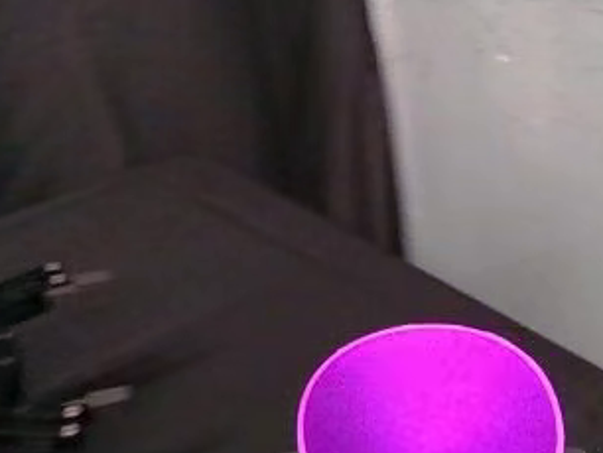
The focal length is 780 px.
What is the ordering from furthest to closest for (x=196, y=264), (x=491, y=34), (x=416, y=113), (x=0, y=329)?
(x=416, y=113) → (x=491, y=34) → (x=196, y=264) → (x=0, y=329)

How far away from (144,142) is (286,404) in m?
0.46

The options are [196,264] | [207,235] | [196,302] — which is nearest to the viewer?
[196,302]

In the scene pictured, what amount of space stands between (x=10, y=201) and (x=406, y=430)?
28.70 inches

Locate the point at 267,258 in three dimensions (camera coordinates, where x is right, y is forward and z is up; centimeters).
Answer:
(-2.8, 66.0, -2.7)

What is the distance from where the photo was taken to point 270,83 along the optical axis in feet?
3.00

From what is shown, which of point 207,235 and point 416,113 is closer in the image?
point 207,235

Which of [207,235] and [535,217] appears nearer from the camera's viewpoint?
[207,235]

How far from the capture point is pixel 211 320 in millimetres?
593

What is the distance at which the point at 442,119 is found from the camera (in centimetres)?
94.7

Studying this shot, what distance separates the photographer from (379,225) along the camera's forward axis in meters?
1.06

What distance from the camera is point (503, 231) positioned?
36.41 inches

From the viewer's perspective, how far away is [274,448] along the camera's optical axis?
1.530ft

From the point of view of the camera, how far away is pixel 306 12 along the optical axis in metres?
0.91

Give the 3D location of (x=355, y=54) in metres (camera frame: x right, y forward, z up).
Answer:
(0.068, 0.959, 0.213)

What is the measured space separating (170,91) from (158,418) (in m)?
0.45

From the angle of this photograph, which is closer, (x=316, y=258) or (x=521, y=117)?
(x=316, y=258)

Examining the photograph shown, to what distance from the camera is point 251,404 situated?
0.50 m

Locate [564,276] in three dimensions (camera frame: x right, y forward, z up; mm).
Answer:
(300, 860, -57)

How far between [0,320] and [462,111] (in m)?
0.63

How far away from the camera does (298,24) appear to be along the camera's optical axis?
0.91 m

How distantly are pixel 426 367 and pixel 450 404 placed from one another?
1.1 centimetres

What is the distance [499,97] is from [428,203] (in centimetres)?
22.9
